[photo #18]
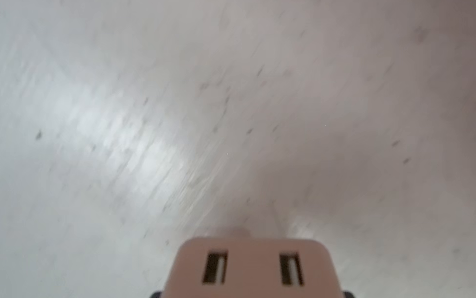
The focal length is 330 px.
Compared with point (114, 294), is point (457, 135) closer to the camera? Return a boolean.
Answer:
true
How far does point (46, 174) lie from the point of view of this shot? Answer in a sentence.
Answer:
Point (46, 174) sits 12.5cm from the camera.
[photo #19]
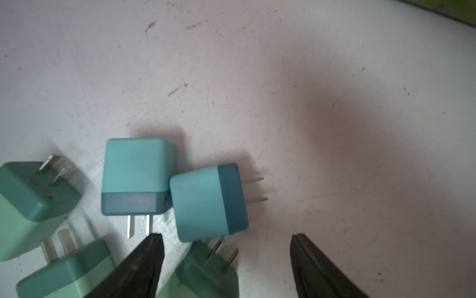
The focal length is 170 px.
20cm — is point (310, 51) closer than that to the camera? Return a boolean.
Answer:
true
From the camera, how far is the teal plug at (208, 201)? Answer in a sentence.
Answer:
The teal plug at (208, 201) lies at roughly 10.1cm from the camera.
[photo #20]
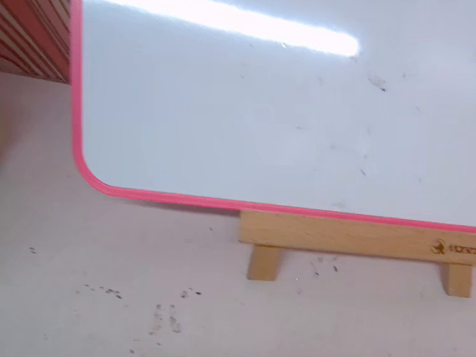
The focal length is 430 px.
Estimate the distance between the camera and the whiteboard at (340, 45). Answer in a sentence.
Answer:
In this image, the depth of the whiteboard at (340, 45) is roughly 27.6cm.
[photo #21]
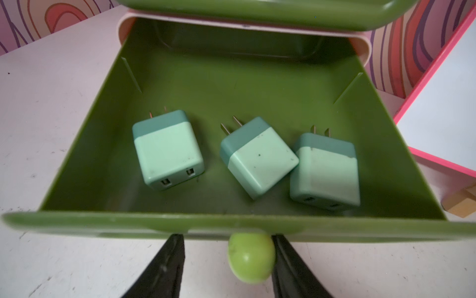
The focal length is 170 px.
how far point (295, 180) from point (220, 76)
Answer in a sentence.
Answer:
A straight line from point (295, 180) to point (220, 76) would be 11.4cm long.
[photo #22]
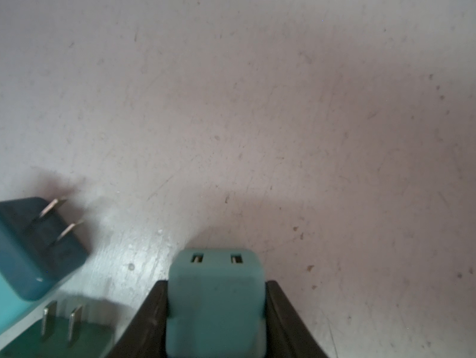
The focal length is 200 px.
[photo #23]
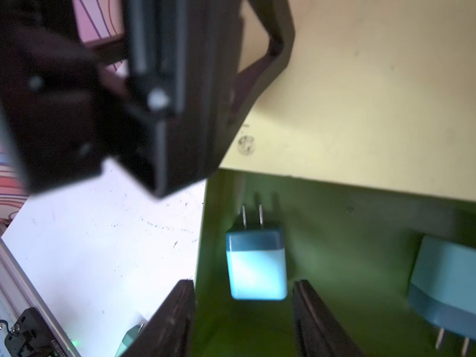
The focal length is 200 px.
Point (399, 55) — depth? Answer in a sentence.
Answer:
In this image, the depth of point (399, 55) is roughly 8.7cm.
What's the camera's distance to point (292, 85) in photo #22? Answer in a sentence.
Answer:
The depth at point (292, 85) in photo #22 is 10.4cm.
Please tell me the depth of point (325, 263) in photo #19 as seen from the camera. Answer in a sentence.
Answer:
The depth of point (325, 263) in photo #19 is 7.0cm.
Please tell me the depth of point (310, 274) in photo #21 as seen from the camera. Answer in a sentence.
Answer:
From where the picture was taken, point (310, 274) in photo #21 is about 6.1cm away.
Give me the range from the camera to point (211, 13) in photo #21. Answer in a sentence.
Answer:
Point (211, 13) in photo #21 has a depth from the camera of 10.6cm.
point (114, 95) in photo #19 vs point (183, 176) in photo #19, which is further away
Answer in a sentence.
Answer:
Ranking point (114, 95) in photo #19 and point (183, 176) in photo #19 by depth, the farther comes out as point (114, 95) in photo #19.
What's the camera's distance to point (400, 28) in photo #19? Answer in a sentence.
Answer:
From where the picture was taken, point (400, 28) in photo #19 is about 13.9cm away.
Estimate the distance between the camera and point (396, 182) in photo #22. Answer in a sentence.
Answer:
By my estimate, point (396, 182) in photo #22 is 10.9cm from the camera.
